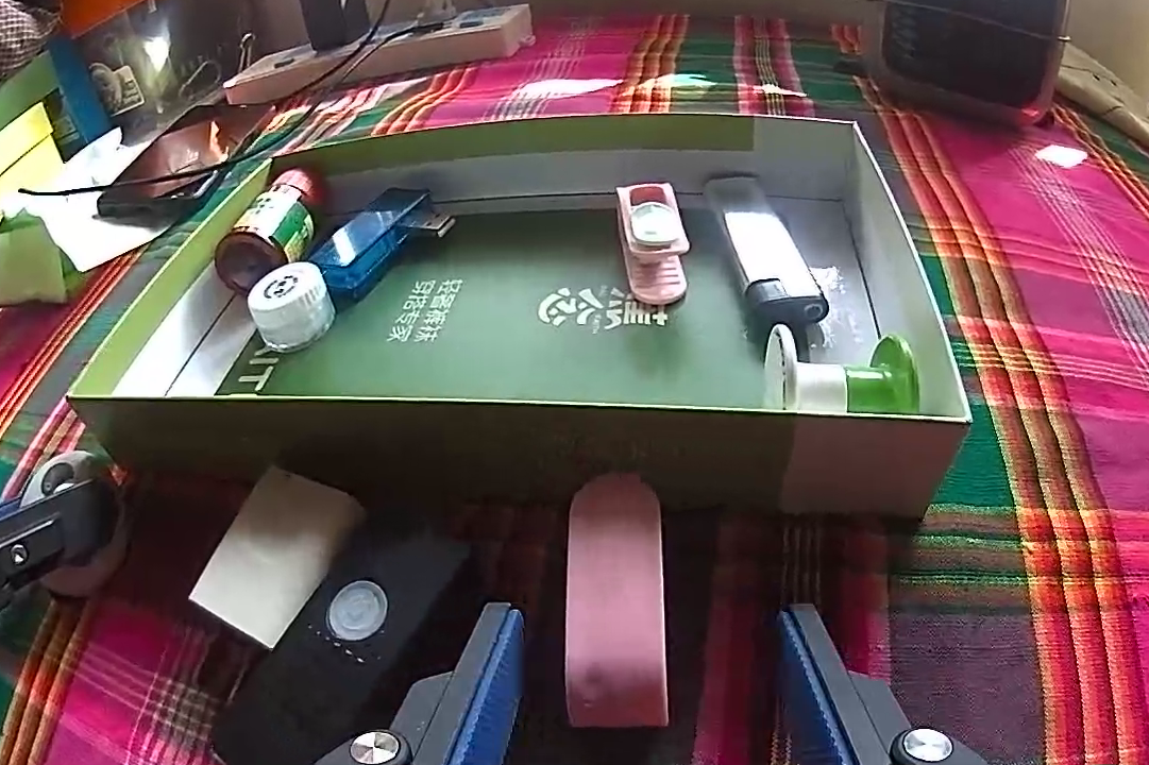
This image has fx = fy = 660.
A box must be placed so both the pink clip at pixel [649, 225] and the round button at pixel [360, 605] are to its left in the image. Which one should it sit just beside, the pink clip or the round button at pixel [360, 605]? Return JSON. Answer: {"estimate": "the pink clip"}
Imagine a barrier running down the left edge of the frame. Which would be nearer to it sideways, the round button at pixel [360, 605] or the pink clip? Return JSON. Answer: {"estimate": "the round button"}
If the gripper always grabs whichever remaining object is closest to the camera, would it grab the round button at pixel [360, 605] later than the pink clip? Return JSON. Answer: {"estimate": "no"}
